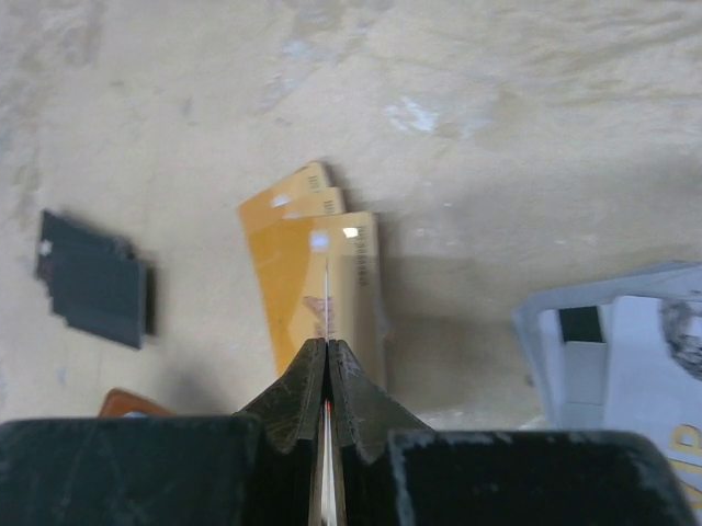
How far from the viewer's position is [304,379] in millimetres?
103

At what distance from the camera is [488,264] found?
185mm

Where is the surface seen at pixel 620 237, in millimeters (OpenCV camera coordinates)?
(90, -9, 162)

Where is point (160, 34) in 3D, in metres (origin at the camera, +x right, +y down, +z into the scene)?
(-0.112, -0.134, 0.276)

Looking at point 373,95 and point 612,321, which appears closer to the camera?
point 612,321

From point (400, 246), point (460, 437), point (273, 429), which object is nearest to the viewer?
point (460, 437)

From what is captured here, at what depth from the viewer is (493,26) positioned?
0.590ft

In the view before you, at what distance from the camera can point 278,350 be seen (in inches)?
8.86

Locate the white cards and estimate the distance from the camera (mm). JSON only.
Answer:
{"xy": [650, 351], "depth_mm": 143}

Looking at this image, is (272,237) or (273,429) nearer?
(273,429)

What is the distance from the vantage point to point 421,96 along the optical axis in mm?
195

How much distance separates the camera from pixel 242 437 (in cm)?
3.2

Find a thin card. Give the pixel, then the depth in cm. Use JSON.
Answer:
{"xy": [327, 296], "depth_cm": 20.8}

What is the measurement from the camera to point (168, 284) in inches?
11.13

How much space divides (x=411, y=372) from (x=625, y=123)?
0.12 meters

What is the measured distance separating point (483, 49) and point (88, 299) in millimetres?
274

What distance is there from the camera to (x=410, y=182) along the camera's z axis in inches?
7.86

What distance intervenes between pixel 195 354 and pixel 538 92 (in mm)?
219

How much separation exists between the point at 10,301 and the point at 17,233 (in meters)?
0.06
